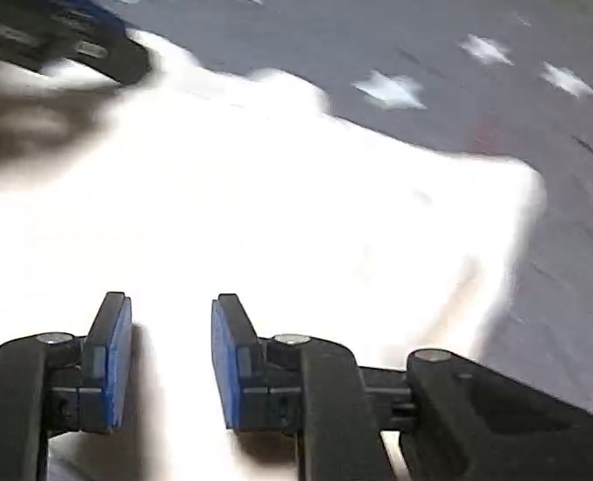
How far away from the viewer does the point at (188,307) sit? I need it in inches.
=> approximately 6.8 inches
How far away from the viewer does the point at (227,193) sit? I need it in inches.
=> approximately 8.4 inches
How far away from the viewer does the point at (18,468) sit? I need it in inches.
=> approximately 2.4 inches
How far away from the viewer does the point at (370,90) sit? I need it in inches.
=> approximately 11.5 inches
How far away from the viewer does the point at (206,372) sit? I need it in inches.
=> approximately 6.3 inches
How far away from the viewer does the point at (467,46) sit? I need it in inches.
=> approximately 12.9 inches
